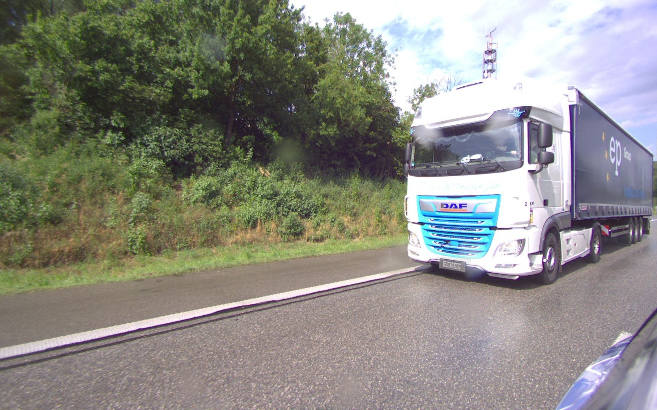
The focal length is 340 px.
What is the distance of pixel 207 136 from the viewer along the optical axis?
15176 millimetres

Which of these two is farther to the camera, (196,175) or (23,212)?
(196,175)

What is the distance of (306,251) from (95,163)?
7575 mm

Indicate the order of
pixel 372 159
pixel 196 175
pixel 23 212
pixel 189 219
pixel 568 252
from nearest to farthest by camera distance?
pixel 568 252 < pixel 23 212 < pixel 189 219 < pixel 196 175 < pixel 372 159

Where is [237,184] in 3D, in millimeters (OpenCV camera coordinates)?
(-3609, -670, 14226)

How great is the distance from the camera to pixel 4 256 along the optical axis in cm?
787

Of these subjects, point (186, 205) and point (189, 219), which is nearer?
point (189, 219)

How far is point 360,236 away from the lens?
50.7 feet

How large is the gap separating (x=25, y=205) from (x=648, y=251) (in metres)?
18.3

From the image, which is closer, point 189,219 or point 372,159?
point 189,219

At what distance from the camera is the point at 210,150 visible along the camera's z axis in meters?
14.5

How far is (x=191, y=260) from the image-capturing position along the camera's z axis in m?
9.07

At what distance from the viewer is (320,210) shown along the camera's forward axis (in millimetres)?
15336

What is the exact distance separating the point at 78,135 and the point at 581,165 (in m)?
15.7

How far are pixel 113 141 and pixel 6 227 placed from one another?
525cm

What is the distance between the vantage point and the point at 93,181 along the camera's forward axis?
36.0 feet

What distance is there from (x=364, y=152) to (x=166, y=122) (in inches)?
544

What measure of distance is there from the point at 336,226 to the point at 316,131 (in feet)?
20.0

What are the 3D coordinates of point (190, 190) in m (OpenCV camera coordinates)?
(-5.07, -0.38, 12.87)

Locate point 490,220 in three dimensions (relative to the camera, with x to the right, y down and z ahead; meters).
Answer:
(2.99, 0.34, 6.13)

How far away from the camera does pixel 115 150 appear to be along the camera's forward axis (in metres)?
12.9

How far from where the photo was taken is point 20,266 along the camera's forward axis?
26.1 feet

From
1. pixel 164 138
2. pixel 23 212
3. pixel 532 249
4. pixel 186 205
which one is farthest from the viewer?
pixel 164 138
